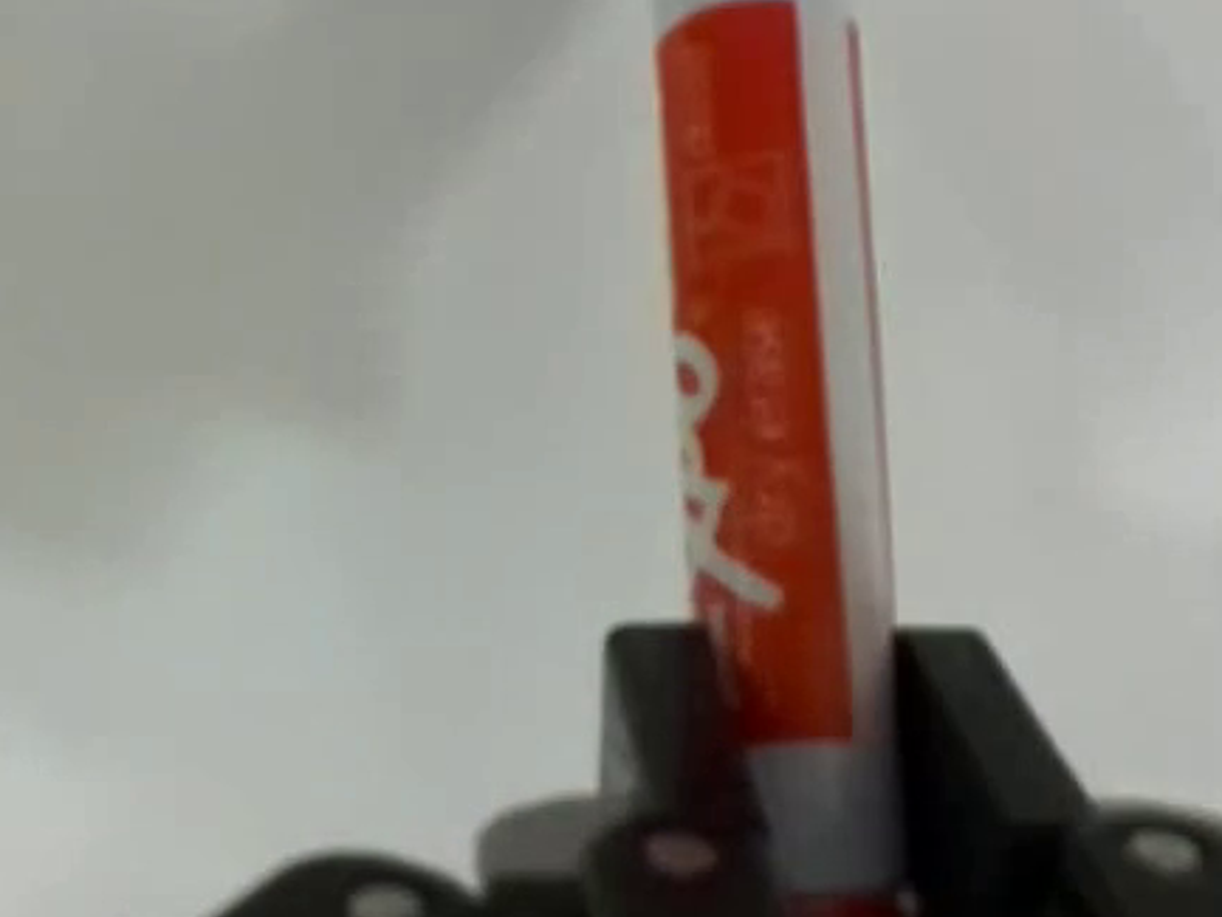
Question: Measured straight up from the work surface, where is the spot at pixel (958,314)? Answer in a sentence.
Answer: It's 0.000m up.

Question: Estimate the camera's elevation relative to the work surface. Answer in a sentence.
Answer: The camera is at 0.213m.

